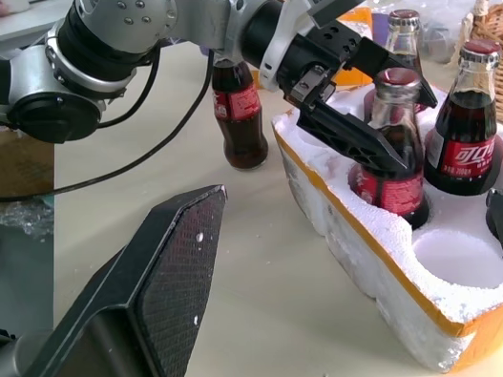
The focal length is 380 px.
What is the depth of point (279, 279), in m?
0.344
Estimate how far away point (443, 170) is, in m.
0.302
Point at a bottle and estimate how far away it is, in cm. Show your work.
Position in the image: (239, 115)
Edges: (216, 116), (261, 108)
Apparent size = sqrt((261 - 216)**2 + (116 - 108)**2) = 46 px
Actual size ~ 5.1 cm
Depth = focal length * actual size / apparent size = 380 * 5.1 / 46 = 42.1 cm
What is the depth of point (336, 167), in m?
0.299
